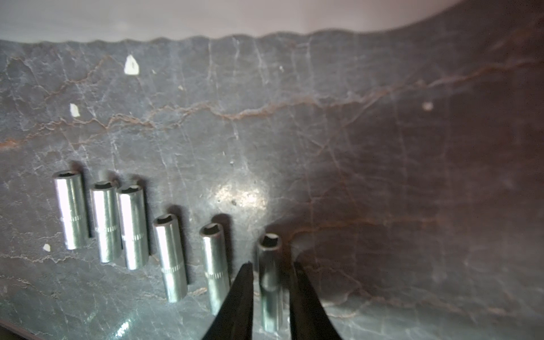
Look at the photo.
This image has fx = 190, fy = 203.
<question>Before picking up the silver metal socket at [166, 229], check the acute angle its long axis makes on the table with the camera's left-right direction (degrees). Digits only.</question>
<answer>84</answer>
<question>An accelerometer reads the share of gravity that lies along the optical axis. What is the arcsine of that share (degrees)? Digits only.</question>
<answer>69</answer>
